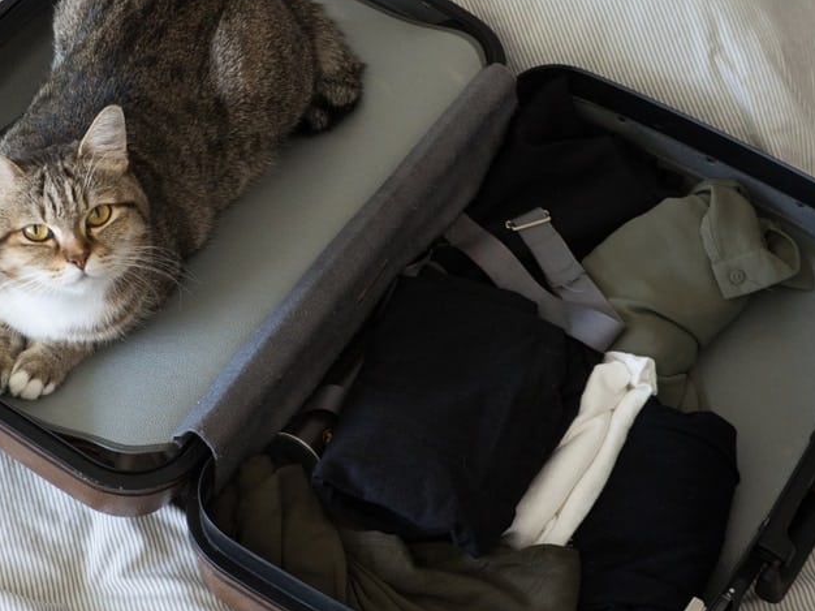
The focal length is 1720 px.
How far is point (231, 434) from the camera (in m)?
1.338
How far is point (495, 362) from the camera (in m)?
1.394
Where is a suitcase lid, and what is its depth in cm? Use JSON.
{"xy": [212, 317], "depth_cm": 145.0}
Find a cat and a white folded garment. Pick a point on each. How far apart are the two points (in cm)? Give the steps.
Cat: pixel (136, 153), depth ≈ 143.9 cm
White folded garment: pixel (585, 451), depth ≈ 138.5 cm
Offset across the image ≈ 43.9 cm
Depth offset = 143.9 - 138.5 = 5.4 cm
Straight-line distance = √(offset across the image² + depth offset²) = √(43.9² + 5.4²) = 44.2 cm
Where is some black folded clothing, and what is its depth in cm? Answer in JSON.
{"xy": [651, 539], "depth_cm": 134.1}
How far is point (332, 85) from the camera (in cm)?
154.1
